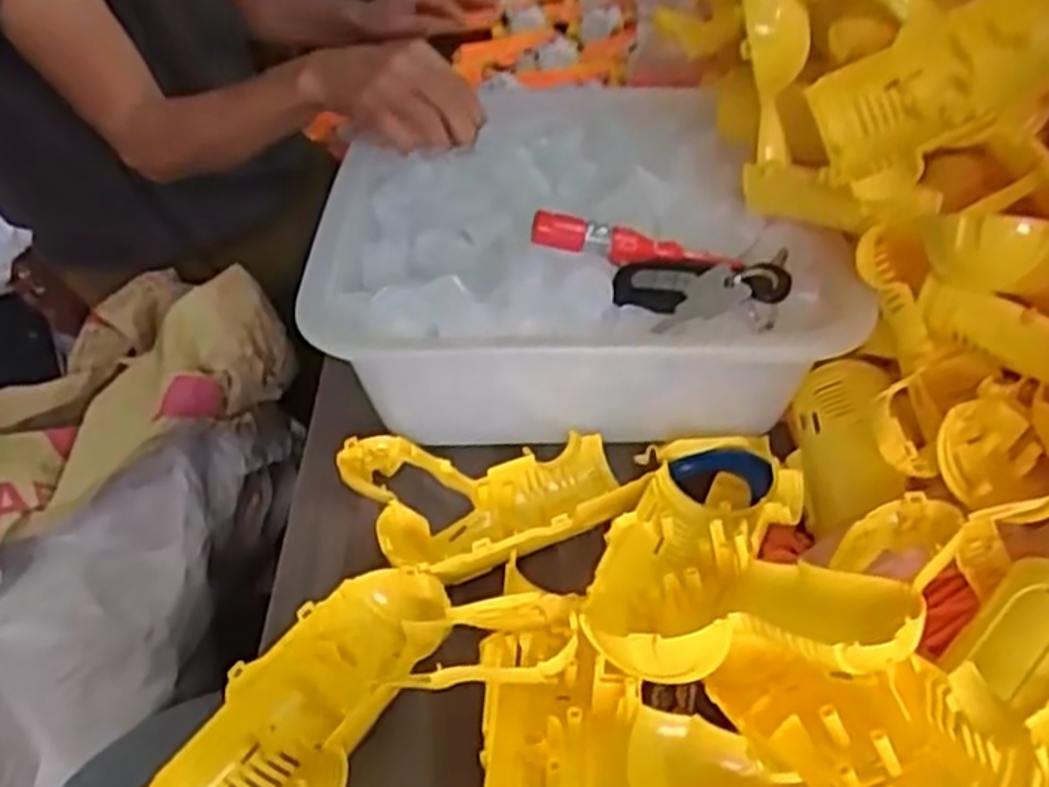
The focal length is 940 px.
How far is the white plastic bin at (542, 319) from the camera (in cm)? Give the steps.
Edge pixels: (295, 316), (877, 302)
Actual span ≈ 38.0 cm
Span in pixels = √((877 - 295)² + (316 - 302)²) = 582 px
Distance from the camera = focal length · actual span / span in pixels = 940 · 38.0 / 582 = 61.4 cm
